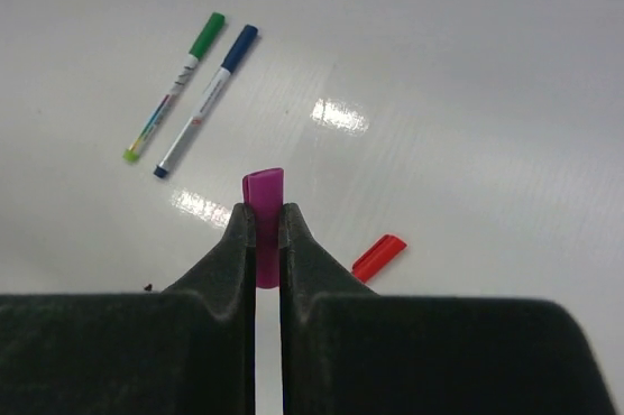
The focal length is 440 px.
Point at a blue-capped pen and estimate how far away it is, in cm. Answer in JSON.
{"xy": [248, 34], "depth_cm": 35.3}
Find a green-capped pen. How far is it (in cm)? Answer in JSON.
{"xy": [205, 37], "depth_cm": 36.3}
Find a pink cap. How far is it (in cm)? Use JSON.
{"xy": [263, 185], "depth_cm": 13.9}
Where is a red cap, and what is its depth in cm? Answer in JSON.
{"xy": [391, 245], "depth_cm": 27.7}
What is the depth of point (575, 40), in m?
0.290
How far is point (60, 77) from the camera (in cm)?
40.6
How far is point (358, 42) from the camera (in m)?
0.334
